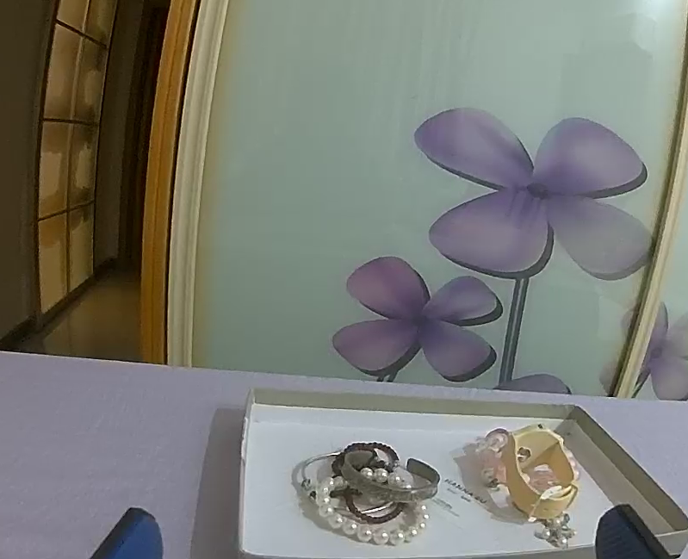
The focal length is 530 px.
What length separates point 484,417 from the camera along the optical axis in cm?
43.2

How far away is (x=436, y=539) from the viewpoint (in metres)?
0.287

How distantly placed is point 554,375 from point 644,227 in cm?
32.6

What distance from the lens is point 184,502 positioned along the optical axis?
294mm

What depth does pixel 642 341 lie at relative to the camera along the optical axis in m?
0.891

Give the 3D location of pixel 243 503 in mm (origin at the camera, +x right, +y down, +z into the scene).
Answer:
(-59, 125, 276)

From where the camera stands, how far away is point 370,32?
732 mm

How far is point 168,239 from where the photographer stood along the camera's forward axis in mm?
760

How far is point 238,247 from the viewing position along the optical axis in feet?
2.609

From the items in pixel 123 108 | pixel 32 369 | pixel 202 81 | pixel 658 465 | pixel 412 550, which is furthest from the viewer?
pixel 123 108

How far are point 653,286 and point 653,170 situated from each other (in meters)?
0.217

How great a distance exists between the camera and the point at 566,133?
0.797m

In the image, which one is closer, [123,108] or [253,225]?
[253,225]

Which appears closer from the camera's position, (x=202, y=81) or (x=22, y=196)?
(x=202, y=81)

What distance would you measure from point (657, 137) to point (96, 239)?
3424 mm

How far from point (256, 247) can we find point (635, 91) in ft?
2.284

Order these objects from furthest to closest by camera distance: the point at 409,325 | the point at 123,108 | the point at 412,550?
the point at 123,108
the point at 409,325
the point at 412,550

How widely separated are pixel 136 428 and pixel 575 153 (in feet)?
2.516

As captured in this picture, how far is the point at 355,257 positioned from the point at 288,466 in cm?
50.1

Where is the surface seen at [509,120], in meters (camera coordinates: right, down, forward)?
(0.254, -0.259, 0.784)

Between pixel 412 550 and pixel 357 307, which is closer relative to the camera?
pixel 412 550

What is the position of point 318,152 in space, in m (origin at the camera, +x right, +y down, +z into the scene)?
(-0.039, -0.190, 0.771)

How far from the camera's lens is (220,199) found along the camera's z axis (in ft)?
2.537
